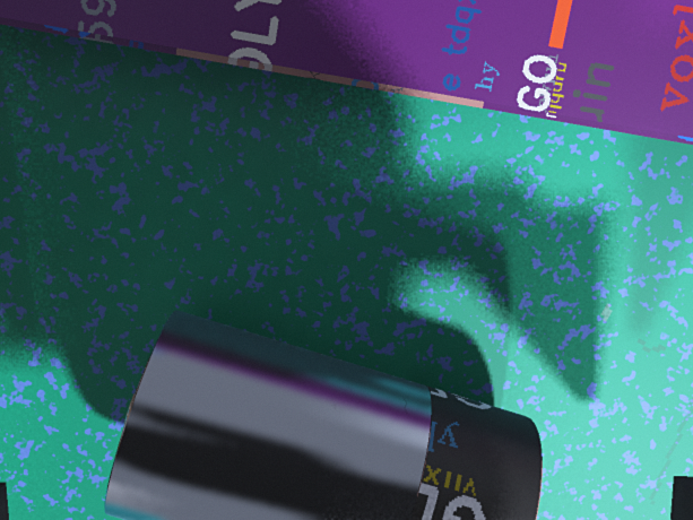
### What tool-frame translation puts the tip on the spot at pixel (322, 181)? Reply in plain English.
Should be 0 cm left, 5 cm up and 2 cm forward.

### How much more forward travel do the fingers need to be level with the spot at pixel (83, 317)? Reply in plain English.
Roughly 2 cm ahead of the tips.

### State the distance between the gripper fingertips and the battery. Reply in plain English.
Close to 2 cm.

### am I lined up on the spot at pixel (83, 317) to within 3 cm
Nope.

